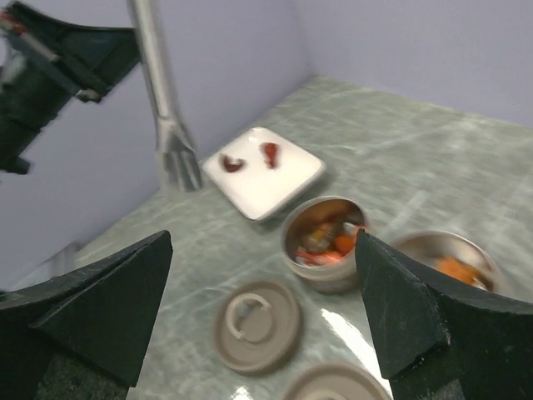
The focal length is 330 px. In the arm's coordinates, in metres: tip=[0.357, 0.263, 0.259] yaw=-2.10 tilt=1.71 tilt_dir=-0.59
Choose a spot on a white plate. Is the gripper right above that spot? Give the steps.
White plate: at (258, 189)
Going straight down, the gripper lands: below the image
Gap right in the image ≈ -0.126 m
Gap up in the image ≈ 0.344 m
Image right, in the arm's axes = (cos(yaw), sin(yaw)) = (cos(-2.10), sin(-2.10)) = (-0.505, -0.863)
Image up, in the arm's axes = (-sin(yaw), cos(yaw)) = (0.863, -0.505)
Move = gap right * image right + gap up * image up = -0.126 * (-0.505, -0.863) + 0.344 * (0.863, -0.505) = (0.361, -0.065) m
Target = tip + move = (0.357, 0.263) + (0.361, -0.065) = (0.718, 0.198) m
Length of the move = sqrt(0.361^2 + (-0.065)^2) = 0.367 m
Lined up (within 0.02 m)? 0.367 >= 0.02, so no
